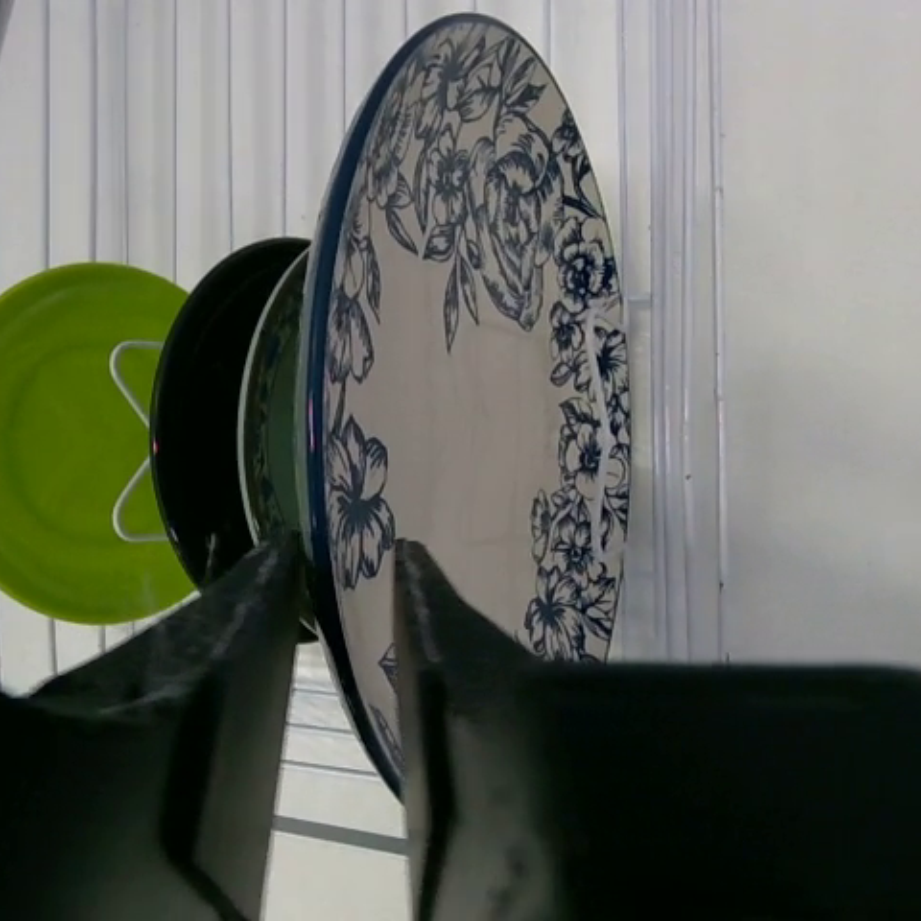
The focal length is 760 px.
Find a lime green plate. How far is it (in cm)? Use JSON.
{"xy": [43, 480], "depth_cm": 29.7}
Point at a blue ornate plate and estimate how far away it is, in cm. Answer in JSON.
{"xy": [465, 373], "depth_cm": 20.2}
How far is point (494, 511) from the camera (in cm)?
21.7
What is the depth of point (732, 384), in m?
0.31
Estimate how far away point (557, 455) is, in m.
0.26
